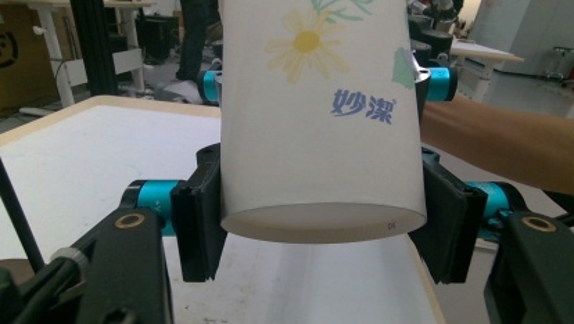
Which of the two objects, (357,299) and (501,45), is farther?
(501,45)

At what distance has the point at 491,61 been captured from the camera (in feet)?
9.27

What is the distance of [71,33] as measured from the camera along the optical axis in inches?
73.66

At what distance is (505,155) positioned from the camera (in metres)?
0.30

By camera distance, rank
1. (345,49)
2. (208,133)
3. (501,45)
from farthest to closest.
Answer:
1. (501,45)
2. (208,133)
3. (345,49)

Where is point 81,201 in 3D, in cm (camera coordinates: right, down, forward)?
(-21.1, 4.0, 30.6)

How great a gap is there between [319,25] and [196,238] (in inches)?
2.28

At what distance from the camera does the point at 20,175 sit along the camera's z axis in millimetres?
335

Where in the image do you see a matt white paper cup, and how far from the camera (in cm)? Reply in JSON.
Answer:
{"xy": [319, 126], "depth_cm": 6.6}

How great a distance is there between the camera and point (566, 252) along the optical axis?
0.06m

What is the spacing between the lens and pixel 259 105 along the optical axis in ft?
0.22

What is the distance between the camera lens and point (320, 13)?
0.07 metres

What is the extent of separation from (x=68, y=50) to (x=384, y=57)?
233.7cm

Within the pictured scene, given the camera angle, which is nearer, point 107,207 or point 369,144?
point 369,144

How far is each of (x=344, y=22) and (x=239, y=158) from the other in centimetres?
3.9

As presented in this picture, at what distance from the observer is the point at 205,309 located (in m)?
0.21

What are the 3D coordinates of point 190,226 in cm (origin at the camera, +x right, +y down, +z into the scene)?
(-2.4, 1.6, 7.4)

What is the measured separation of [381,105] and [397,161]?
1.3 cm
